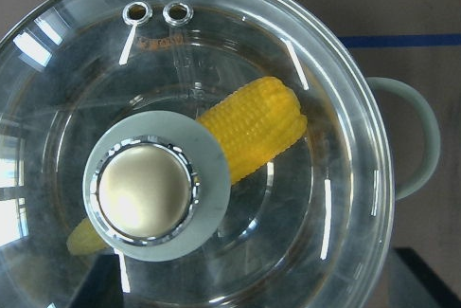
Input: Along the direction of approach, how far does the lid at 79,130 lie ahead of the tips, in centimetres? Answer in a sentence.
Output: The approach-axis offset between the TCP and the lid at 79,130 is 15.5 centimetres.
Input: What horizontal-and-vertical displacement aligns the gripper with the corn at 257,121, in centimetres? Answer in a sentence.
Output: The horizontal and vertical correction to target the corn at 257,121 is 1.2 centimetres to the right and 3.2 centimetres up.
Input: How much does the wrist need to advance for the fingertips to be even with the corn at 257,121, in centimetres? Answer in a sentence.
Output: Moving straight along its axis, the tool tip reaches the level of the corn at 257,121 after 12.1 centimetres.
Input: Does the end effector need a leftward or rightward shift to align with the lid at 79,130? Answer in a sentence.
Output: For alignment with the lid at 79,130, the direction of travel is left.
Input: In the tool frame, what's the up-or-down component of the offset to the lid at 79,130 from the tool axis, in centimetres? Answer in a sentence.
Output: In the wrist view, the vertical jog that puts the tool tip in line with the lid at 79,130 is 2.1 centimetres up.
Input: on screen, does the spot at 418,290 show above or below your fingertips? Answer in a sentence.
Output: In the 2D image, the spot at 418,290 is below the fingertips.
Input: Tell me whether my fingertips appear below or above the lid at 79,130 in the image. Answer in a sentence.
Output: The fingertips appear below the lid at 79,130 in the image.
